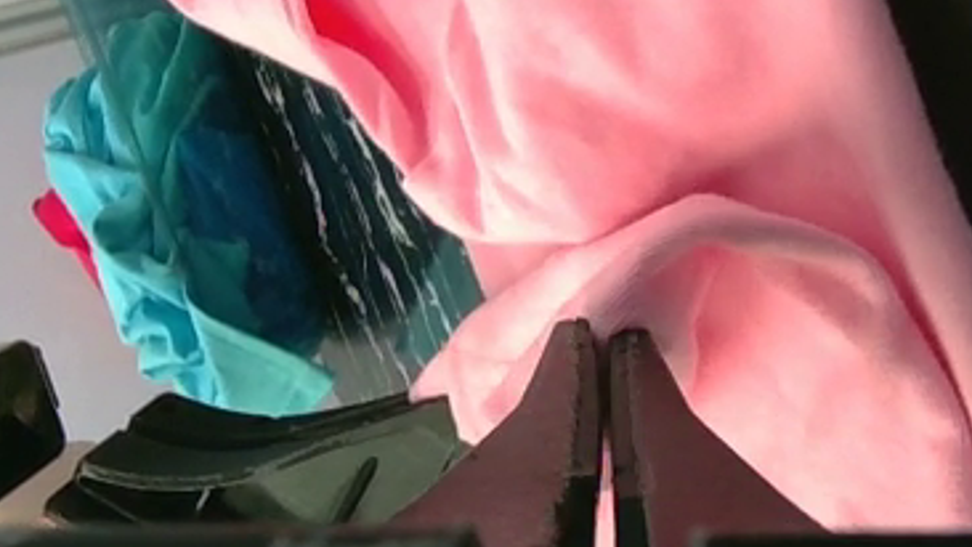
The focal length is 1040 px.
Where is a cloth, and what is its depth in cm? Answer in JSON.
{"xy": [203, 277], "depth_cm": 62.0}
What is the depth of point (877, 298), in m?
0.15
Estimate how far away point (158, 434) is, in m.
0.33
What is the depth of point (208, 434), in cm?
33.1
